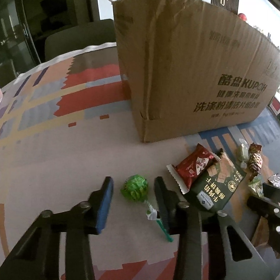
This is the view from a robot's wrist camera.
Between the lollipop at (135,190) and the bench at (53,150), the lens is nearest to the lollipop.
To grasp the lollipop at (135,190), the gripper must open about 2.3cm.
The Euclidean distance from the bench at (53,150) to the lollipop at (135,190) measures 12.5cm.
